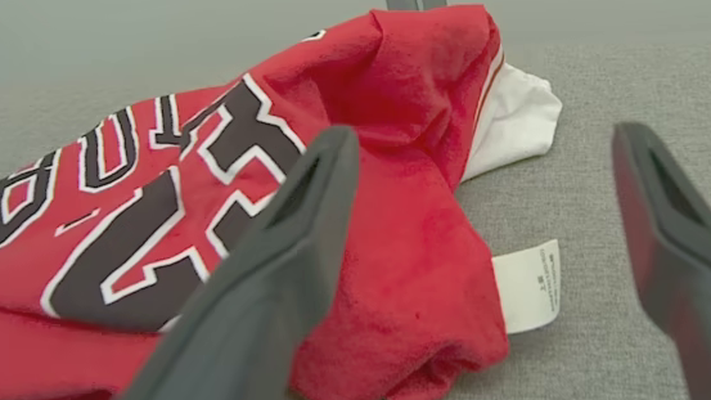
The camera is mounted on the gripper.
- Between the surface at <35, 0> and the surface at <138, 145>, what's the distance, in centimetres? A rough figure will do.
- About 77 centimetres.
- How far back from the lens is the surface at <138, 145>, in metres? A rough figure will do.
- About 0.27 metres.
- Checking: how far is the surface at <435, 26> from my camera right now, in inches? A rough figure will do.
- About 10 inches.
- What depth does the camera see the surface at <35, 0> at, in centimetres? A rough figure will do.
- About 91 centimetres.
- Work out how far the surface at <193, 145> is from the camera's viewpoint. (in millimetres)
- About 225 millimetres.
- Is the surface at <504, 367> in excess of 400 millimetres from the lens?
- No.
